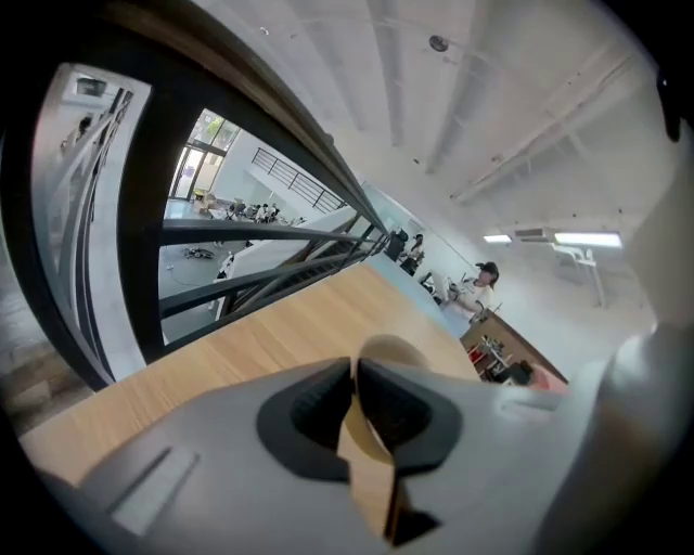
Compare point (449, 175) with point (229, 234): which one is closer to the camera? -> Point (229, 234).
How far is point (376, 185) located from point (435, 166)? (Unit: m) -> Approximately 2.16 m.
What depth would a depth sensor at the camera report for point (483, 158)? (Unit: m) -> Approximately 2.49 m.
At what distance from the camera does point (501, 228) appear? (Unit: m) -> Approximately 3.69 m.
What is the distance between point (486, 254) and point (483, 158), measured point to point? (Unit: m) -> Approximately 3.43 m.
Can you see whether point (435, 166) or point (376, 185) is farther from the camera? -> Point (376, 185).
